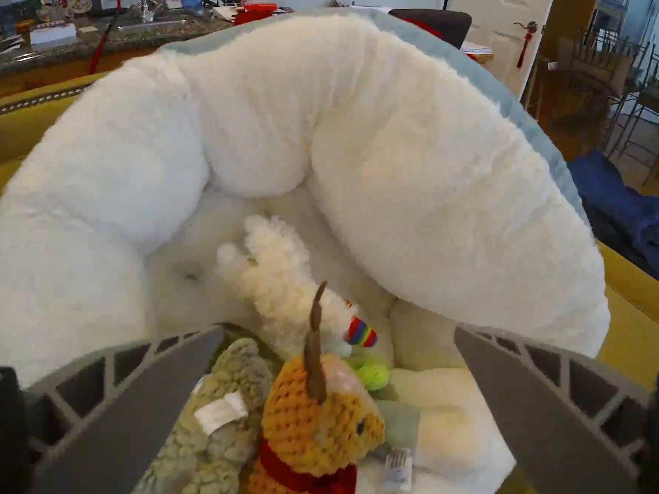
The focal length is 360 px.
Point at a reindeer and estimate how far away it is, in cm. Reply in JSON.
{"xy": [306, 449], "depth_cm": 17.9}
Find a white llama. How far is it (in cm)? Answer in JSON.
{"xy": [280, 271], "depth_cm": 31.6}
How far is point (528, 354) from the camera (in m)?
0.083
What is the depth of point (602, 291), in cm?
30.8
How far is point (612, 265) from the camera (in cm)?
73.9
